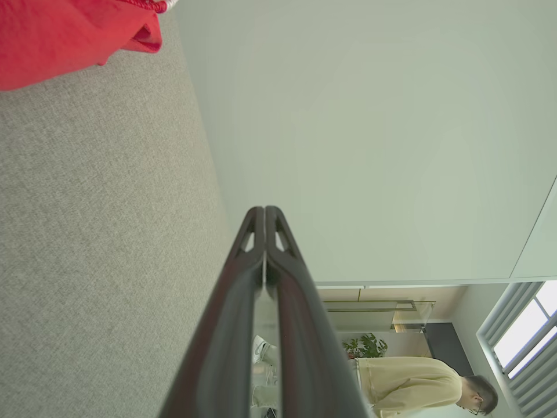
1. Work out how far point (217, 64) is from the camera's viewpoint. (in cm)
Approx. 61.5 centimetres
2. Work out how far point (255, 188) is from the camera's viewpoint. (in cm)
Approx. 79.7 centimetres
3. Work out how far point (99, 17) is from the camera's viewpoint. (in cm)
Approx. 12.5 centimetres
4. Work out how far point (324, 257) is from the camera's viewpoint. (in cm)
Approx. 92.9 centimetres
